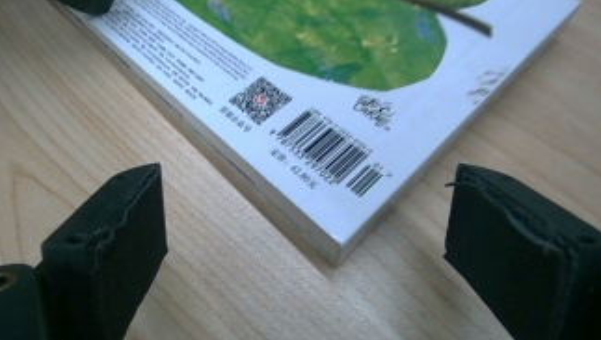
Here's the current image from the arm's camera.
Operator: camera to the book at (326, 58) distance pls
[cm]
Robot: about 13.4 cm
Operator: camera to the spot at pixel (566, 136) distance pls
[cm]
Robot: about 13.8 cm
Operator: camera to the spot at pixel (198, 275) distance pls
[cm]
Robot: about 11.2 cm
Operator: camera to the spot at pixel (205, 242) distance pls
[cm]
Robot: about 11.7 cm
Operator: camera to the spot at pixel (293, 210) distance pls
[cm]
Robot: about 11.2 cm
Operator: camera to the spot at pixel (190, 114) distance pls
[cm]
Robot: about 12.6 cm
